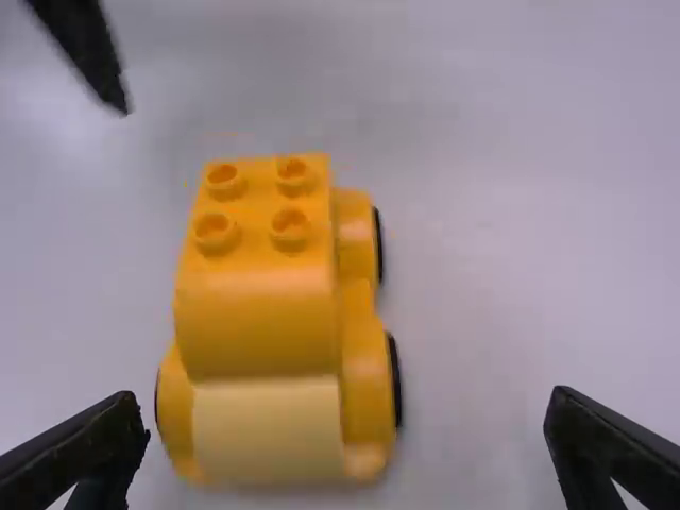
Of the two, the surface at 566,160 and the surface at 80,338, the one nearest the camera is the surface at 80,338.
The Euclidean distance from the surface at 363,71 to the surface at 368,396 measures 204 mm.
From the camera, the surface at 22,345 is more distant than the surface at 368,396 by 52 mm.
